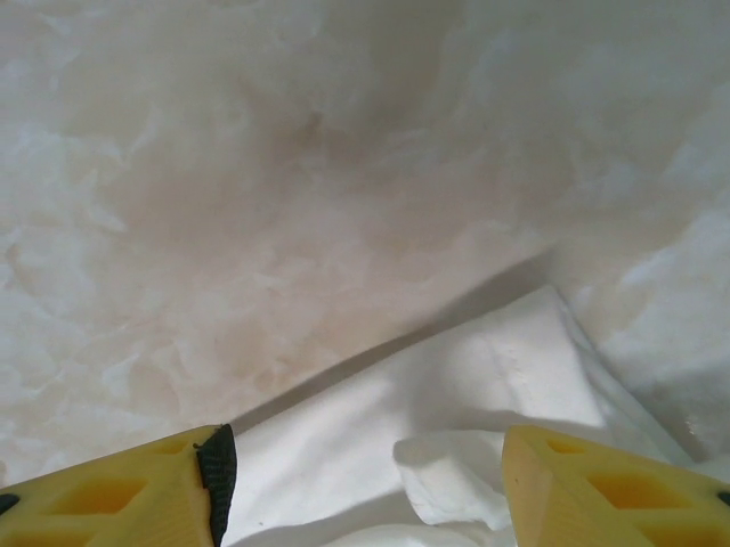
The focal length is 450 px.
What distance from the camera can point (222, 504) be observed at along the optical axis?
8.8 cm

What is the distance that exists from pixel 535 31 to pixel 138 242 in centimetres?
15.4

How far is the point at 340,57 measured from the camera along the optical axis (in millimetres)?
146

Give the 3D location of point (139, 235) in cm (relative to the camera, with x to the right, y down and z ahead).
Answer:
(-8.5, -1.6, 16.9)

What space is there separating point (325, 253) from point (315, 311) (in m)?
0.021

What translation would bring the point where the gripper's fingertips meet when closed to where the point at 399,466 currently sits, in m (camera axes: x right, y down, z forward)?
(0.010, 0.025, 0.050)

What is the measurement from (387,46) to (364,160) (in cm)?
3.6

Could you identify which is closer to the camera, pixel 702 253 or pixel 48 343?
pixel 702 253

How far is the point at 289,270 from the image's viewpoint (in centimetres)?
16.0

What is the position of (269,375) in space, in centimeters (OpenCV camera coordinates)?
(-3.6, 3.6, 16.8)

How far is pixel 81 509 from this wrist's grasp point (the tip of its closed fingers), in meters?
0.051

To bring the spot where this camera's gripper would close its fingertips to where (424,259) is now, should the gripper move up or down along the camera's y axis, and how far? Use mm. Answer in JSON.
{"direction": "up", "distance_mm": 42}

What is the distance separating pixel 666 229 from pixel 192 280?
6.33 inches

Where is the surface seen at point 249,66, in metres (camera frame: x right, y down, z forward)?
(-0.039, -0.072, 0.151)

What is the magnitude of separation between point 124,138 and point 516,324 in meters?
0.154

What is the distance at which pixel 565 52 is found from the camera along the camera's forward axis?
13.3 cm

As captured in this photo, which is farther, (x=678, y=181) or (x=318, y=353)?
(x=318, y=353)

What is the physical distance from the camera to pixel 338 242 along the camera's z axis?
155 mm

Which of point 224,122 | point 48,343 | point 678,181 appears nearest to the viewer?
point 678,181

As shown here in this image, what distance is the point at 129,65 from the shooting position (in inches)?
6.27

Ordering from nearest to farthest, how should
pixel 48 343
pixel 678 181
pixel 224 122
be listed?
pixel 678 181
pixel 224 122
pixel 48 343

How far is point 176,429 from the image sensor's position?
0.179 meters

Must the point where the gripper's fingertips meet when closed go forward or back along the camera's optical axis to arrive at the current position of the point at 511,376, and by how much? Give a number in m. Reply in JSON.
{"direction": "forward", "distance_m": 0.050}

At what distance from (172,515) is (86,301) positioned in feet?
0.461

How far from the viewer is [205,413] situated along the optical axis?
17.5 centimetres

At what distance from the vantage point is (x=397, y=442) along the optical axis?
15.0cm

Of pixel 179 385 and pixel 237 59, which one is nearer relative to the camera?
pixel 237 59
